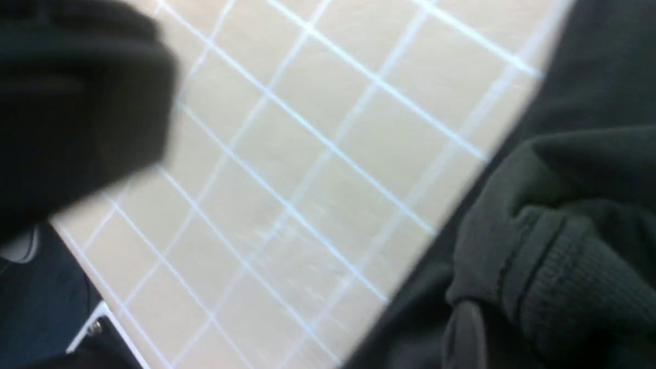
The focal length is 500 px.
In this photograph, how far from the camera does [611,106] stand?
0.580ft

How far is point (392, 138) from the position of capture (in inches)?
8.82

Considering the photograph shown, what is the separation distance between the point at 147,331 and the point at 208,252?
0.066m

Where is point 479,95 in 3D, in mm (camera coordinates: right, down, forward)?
(62, -36, 206)

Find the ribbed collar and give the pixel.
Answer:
(574,284)

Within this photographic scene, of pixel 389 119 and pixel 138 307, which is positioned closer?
pixel 389 119

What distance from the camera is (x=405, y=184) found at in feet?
0.724

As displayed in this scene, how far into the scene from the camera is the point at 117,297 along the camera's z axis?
1.004 ft

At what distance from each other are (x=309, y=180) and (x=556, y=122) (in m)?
0.113

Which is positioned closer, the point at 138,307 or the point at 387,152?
the point at 387,152

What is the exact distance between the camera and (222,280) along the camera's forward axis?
0.268 m

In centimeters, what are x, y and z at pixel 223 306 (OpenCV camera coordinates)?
(-5.6, 6.6, 26.7)

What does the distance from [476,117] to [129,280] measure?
222 mm

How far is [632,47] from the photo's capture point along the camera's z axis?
17.6 centimetres

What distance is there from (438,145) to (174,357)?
0.189m

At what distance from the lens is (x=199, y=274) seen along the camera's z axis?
10.85 inches

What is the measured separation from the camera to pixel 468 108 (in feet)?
0.681
